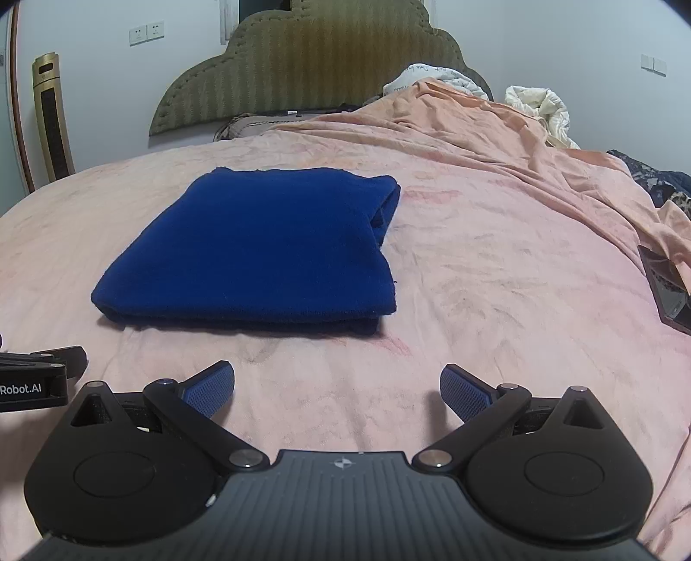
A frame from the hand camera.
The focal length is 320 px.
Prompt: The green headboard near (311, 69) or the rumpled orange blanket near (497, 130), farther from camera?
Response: green headboard

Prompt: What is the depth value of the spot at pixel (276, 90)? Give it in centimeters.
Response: 131.1

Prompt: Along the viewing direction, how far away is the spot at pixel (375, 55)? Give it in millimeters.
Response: 1375

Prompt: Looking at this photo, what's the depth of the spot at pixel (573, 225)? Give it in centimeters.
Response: 32.2

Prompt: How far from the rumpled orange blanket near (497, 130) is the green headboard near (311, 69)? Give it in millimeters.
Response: 1136

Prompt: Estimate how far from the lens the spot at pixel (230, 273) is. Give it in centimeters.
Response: 20.1

